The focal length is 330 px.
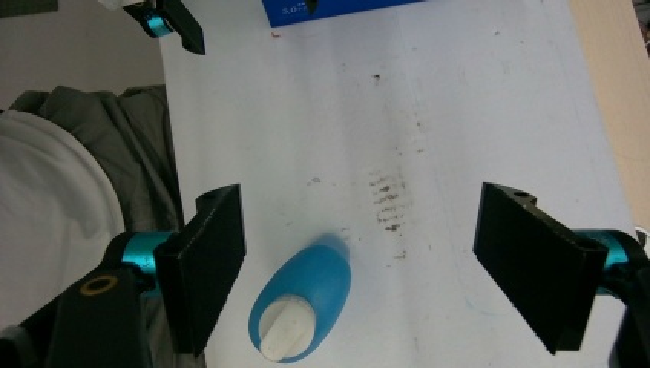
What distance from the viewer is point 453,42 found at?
401 mm

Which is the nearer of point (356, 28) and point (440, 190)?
point (440, 190)

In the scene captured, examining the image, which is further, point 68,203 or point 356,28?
point 356,28

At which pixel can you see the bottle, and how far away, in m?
[302,301], 0.204 m

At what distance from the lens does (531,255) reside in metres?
0.078

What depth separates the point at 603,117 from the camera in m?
0.383

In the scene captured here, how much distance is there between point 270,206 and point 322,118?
0.398 ft

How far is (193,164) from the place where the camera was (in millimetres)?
404

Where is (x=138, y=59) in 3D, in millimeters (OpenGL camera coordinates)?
(-636, 433, -1138)

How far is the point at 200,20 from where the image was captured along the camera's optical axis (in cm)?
42.1

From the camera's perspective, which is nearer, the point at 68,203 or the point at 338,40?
the point at 68,203

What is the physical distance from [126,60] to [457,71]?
1160 mm

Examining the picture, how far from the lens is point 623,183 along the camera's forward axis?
37.4 centimetres

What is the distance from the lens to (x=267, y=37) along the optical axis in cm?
41.4

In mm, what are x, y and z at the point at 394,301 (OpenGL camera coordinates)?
(80, -132, -375)

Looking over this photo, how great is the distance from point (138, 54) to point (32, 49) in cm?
38.8

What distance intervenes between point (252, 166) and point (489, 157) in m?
0.279

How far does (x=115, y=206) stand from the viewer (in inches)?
15.72
